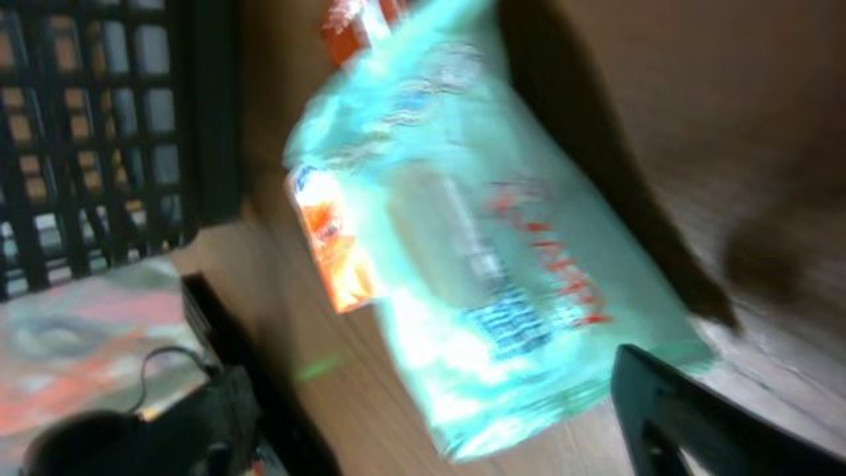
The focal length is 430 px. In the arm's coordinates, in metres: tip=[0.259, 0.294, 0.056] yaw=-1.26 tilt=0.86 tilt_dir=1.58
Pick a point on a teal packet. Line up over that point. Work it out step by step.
Teal packet: pixel (489, 251)
Going straight down, the gripper lands at: (476, 365)
Error right in the picture: about -0.003 m
Error up in the picture: about 0.027 m
Picture right, in the arm's axes = (cos(yaw), sin(yaw)) = (cos(-1.26), sin(-1.26)) = (0.306, -0.952)
Picture up, in the arm's axes = (-sin(yaw), cos(yaw)) = (0.952, 0.306)
Move = error right * picture right + error up * picture up = -0.003 * (0.306, -0.952) + 0.027 * (0.952, 0.306) = (0.025, 0.011) m
Target = tip + move = (0.259, 0.294) + (0.025, 0.011) = (0.284, 0.305) m
Distance to move = sqrt(0.025^2 + 0.011^2) = 0.027 m
Lined up to begin with (within 0.02 m)? 0.027 >= 0.02, so no
